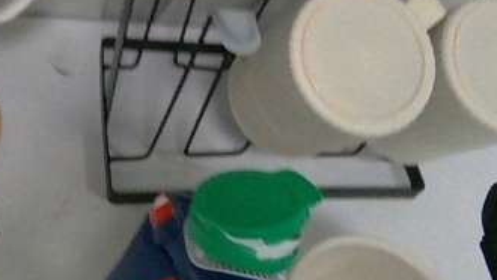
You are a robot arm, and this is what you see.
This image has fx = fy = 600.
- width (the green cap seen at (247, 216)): 0.030 m
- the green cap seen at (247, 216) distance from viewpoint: 0.157 m
